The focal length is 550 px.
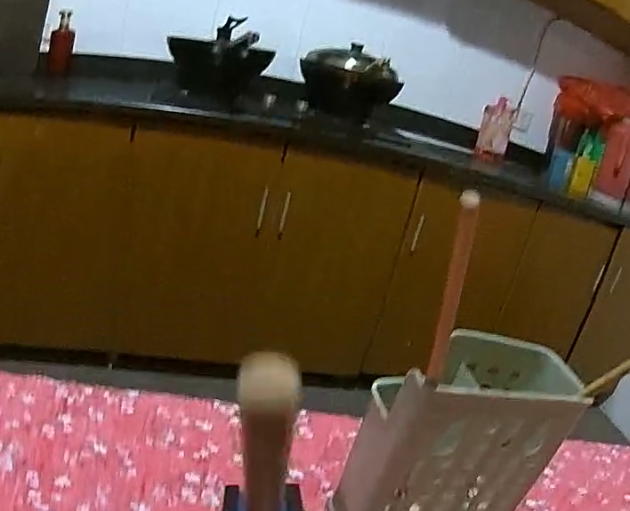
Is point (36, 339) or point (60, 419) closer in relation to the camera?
point (60, 419)

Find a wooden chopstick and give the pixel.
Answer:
(264, 448)

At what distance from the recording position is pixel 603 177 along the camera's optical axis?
189.2cm

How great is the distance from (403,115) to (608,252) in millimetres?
879

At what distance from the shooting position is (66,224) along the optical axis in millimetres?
1309

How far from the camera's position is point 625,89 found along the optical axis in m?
2.082

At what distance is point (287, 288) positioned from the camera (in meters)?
1.521

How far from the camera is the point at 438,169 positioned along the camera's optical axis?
1493 millimetres

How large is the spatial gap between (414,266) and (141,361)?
853 mm

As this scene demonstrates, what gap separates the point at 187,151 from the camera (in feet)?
4.336

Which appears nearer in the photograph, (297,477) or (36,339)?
(297,477)

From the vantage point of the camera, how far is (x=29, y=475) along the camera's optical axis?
306 mm

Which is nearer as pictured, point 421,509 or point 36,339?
point 421,509

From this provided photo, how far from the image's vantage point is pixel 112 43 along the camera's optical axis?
1.673 meters

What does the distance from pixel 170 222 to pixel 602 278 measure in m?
1.452

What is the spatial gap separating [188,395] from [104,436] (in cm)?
116.3

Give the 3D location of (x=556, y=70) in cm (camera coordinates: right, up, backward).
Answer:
(100.9, 81.5, -205.8)

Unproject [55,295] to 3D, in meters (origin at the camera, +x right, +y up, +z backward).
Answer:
(-0.701, -0.088, -1.370)
